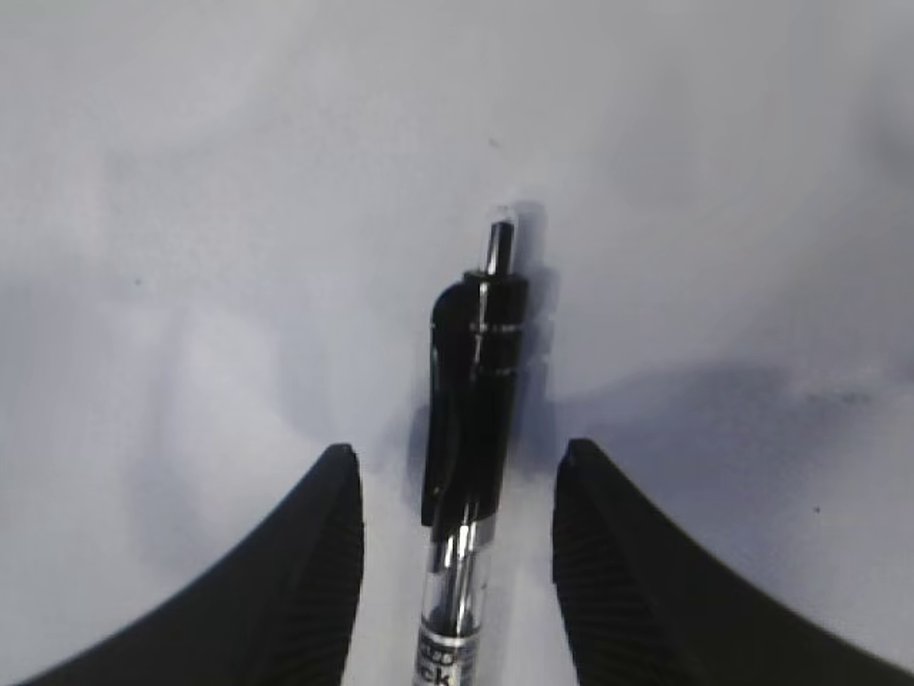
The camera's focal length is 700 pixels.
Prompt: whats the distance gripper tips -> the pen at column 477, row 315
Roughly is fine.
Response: The distance separating the pen at column 477, row 315 from the fingertips is 3 cm.

